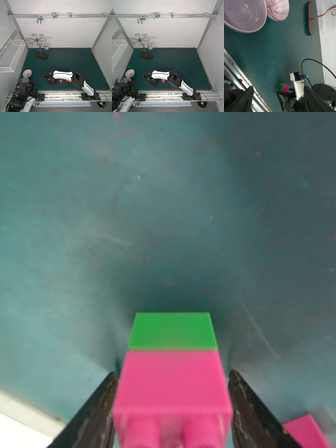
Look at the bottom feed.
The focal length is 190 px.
Query: Is the green brick at (171, 332) left or right of the gripper, and by how much?
Result: left 0.2 cm
Query: Give the horizontal offset in the image from the fingertips to the magenta brick at (171, 388).
Result: left 0.3 cm
Query: depth from camera for the magenta brick at (171, 388)
Result: about 5.7 cm
